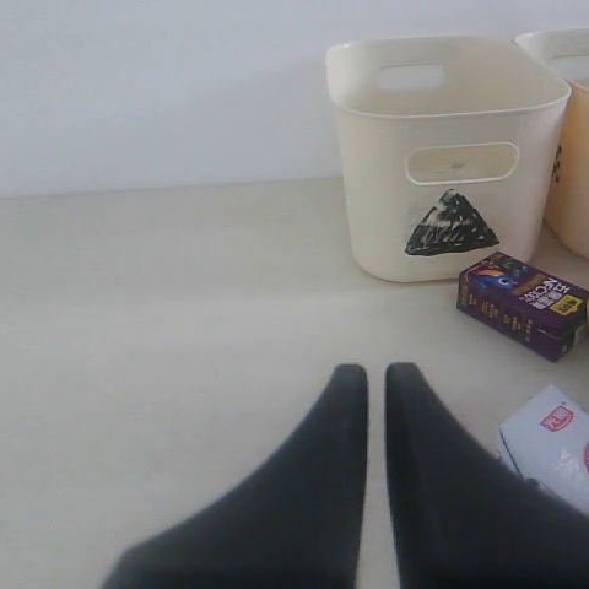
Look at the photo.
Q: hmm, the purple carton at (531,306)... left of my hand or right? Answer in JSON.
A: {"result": "right"}
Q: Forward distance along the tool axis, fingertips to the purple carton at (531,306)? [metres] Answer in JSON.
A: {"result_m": 0.264}
